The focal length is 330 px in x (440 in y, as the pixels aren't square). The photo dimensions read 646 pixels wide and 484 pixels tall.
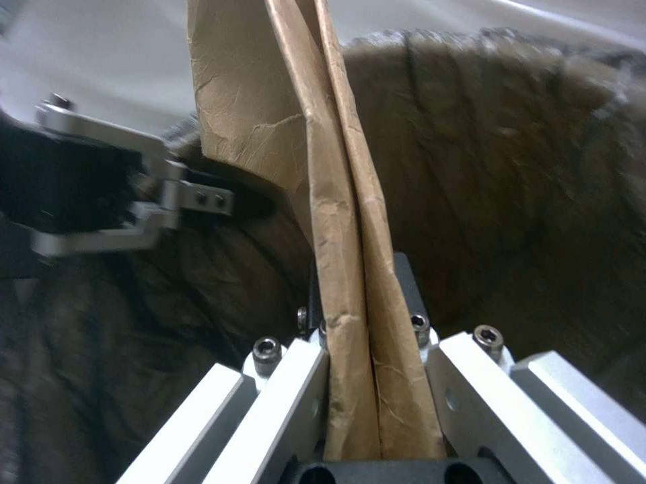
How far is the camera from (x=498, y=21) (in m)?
0.320

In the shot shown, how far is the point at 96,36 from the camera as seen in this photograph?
0.366 m

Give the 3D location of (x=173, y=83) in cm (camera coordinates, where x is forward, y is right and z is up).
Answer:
(37.4, -17.3, 13.8)

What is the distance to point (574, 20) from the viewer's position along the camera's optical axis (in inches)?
12.66

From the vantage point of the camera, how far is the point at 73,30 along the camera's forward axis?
36.9cm

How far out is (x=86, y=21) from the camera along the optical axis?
1.187 ft

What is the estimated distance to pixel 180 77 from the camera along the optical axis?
1.212 ft

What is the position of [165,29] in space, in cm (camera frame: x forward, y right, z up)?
(34.9, -17.0, 17.2)

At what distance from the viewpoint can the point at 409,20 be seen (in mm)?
322

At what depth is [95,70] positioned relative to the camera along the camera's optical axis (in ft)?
1.235

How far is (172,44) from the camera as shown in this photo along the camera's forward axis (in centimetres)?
35.2
